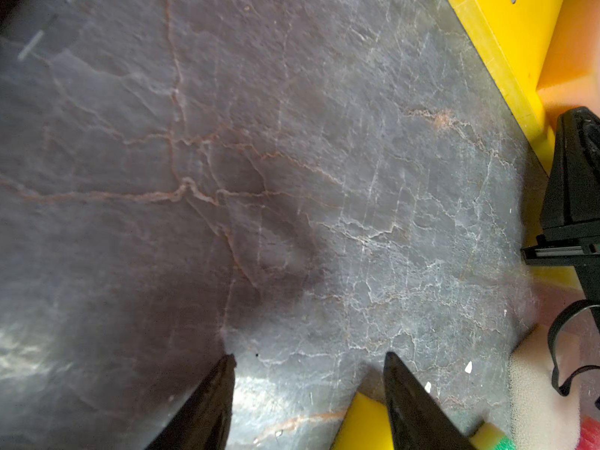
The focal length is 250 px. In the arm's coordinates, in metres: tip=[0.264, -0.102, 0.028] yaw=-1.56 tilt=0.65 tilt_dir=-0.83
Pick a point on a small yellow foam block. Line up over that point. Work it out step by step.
Small yellow foam block: pixel (365, 430)
Spot straight below the gripper: (282, 343)
Offset right in the image ≈ 0.038 m
Offset up in the image ≈ -0.043 m
Image right, in the arm's axes = (cos(yaw), sin(yaw)) = (cos(-1.56), sin(-1.56)) = (0.011, -1.000)
Image up, in the arm's axes = (-sin(yaw), cos(yaw)) = (1.000, 0.011)
Move = offset right · image right + offset up · image up = 0.038 · (0.011, -1.000) + (-0.043) · (1.000, 0.011) = (-0.043, -0.038) m
Goal = tip + move = (0.264, -0.102) + (-0.043, -0.038) = (0.221, -0.140) m
Length of the move = √((-0.043)² + (-0.038)²) = 0.057 m
Lined up already (within 0.02 m)? 0.057 ≥ 0.02, so no
